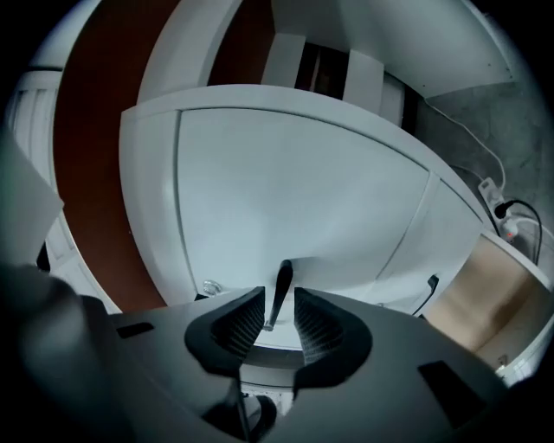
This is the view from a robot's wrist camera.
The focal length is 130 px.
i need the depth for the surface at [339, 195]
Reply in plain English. Relative to the camera, the surface at [339, 195] sits at a depth of 7.0 cm.
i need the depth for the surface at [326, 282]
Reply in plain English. Relative to the camera, the surface at [326, 282] sits at a depth of 9.9 cm.
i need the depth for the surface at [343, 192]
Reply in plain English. Relative to the camera, the surface at [343, 192] sits at a depth of 6.9 cm.
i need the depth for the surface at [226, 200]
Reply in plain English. Relative to the camera, the surface at [226, 200] sits at a depth of 7.6 cm.
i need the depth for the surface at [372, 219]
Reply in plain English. Relative to the camera, the surface at [372, 219] sits at a depth of 7.4 cm.
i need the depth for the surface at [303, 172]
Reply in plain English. Relative to the camera, the surface at [303, 172] sits at a depth of 6.6 cm.
